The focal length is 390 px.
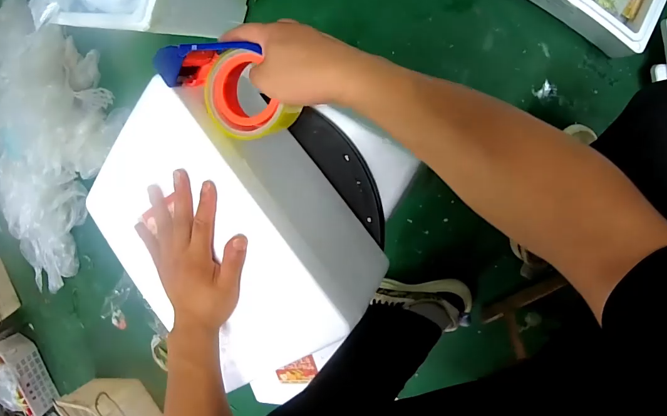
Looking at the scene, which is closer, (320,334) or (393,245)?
(320,334)

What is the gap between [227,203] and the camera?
1.252ft

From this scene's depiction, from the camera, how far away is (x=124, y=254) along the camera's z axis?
466 mm

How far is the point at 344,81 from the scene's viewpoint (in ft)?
0.907

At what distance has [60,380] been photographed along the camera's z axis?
1942mm

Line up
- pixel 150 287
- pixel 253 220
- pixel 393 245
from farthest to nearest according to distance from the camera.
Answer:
pixel 393 245
pixel 150 287
pixel 253 220

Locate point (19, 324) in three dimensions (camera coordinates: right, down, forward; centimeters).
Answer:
(-206.9, 72.9, 182.3)

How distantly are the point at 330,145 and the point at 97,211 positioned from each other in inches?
13.27

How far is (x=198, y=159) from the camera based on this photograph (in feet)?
1.238

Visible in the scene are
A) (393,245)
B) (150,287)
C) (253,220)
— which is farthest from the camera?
(393,245)

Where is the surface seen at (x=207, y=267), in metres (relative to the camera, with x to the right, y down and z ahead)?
(-0.131, 0.060, 0.381)

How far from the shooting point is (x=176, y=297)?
1.283 ft

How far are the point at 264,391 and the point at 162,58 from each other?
36.34 inches

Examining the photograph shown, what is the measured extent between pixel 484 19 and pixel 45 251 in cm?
160.7

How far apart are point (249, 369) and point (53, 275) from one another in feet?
4.112

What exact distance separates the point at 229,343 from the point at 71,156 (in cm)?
95.7

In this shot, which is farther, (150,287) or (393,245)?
(393,245)

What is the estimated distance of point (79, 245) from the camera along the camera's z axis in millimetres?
1250

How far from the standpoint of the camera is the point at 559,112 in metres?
0.614

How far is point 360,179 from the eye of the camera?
503 mm

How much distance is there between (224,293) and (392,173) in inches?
10.56

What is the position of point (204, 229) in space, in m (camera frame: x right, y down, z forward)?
(-0.131, 0.021, 0.377)

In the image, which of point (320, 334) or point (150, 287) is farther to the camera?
point (150, 287)
